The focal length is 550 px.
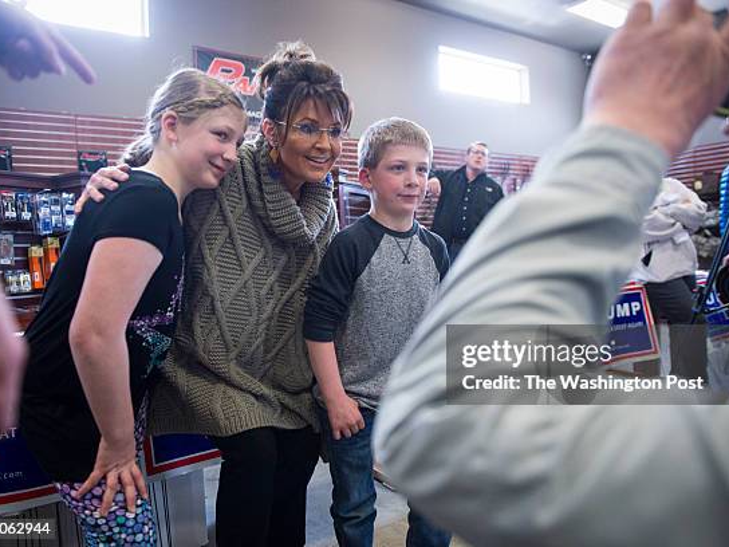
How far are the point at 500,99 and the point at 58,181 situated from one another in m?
6.46

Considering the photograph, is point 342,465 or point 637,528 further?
point 342,465

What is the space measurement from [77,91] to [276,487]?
4975 mm

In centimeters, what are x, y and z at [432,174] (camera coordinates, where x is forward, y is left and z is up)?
(608, -75, 110)

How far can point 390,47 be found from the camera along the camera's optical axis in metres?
7.30

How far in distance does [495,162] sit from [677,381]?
21.2 ft

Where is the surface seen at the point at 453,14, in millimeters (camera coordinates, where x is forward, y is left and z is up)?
(7837, -1280, 3721)

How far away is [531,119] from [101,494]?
29.5 feet

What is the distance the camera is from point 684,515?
0.30 metres

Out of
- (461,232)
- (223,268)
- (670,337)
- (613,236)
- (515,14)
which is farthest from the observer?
(515,14)

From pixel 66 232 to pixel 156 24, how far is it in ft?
7.88

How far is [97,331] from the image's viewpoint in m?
1.10

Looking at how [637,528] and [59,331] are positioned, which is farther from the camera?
[59,331]

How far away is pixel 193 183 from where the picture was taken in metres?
1.39

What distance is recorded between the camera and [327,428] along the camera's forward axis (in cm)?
162

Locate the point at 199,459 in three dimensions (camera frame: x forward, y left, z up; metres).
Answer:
(1.97, 0.59, -0.66)

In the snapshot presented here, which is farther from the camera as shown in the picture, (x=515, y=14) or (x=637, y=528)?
(x=515, y=14)

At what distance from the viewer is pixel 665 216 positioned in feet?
12.7

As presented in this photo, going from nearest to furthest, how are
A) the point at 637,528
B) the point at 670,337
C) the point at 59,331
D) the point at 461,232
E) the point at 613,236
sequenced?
the point at 637,528 < the point at 613,236 < the point at 59,331 < the point at 670,337 < the point at 461,232

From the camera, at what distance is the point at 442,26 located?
25.6 ft

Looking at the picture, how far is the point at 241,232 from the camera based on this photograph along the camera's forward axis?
1516 mm

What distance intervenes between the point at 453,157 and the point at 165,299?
7137 mm

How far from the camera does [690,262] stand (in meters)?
3.84
